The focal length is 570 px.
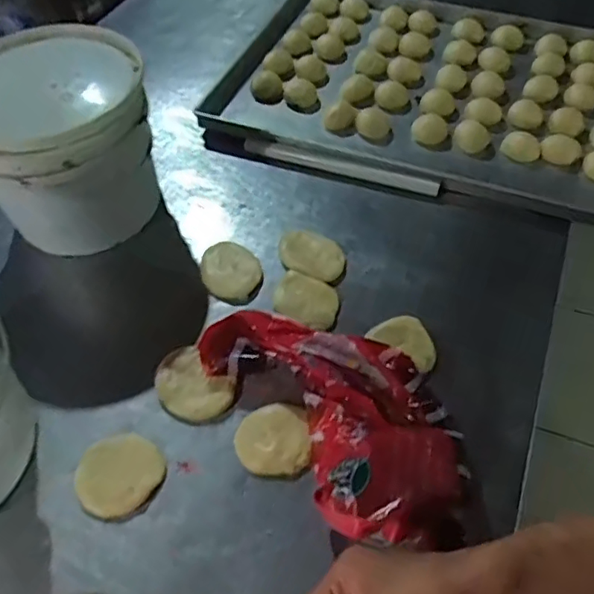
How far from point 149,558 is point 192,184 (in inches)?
19.37

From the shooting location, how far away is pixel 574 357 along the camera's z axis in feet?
4.988

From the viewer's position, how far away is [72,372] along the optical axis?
27.96 inches

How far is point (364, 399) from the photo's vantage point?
0.551m

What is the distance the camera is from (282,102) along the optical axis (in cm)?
88.8

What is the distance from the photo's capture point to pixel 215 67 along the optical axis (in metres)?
0.975

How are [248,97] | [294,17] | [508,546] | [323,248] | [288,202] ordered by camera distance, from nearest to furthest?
1. [508,546]
2. [323,248]
3. [288,202]
4. [248,97]
5. [294,17]

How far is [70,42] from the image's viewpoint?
677mm

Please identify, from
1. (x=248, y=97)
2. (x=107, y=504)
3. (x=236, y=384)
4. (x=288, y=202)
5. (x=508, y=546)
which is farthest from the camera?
(x=248, y=97)

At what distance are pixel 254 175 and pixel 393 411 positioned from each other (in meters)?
0.422

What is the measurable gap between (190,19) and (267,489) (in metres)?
0.926

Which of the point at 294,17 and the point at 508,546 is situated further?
the point at 294,17

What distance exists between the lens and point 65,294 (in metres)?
0.733

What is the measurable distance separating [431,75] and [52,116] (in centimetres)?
65.0

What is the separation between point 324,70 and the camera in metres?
0.936

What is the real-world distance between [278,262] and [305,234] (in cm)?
5.8

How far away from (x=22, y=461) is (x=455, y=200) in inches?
23.30

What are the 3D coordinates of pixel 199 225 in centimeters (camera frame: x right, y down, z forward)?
(-13.3, -9.8, 78.0)

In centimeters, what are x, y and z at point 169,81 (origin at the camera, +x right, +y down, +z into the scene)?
(-22.0, -37.3, 98.0)

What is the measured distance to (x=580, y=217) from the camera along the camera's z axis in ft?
2.342

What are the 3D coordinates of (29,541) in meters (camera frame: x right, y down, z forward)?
(-0.242, 0.220, 0.540)

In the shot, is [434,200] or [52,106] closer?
[52,106]

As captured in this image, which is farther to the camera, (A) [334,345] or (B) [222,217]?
(B) [222,217]
